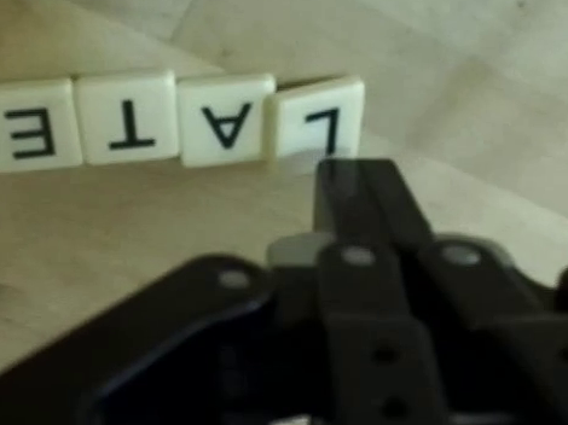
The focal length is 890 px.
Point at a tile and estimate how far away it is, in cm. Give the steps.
Location: (129, 134)
Opposite edges: (80, 122), (176, 113)
Apparent size = √((176 - 80)² + (122 - 113)²) = 96 px
Real size ≈ 1.8 cm
Distance = focal length · real size / apparent size = 890 · 1.8 / 96 = 16.7 cm
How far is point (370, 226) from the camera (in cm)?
14.0
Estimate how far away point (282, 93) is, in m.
0.17
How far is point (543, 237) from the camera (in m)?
0.20
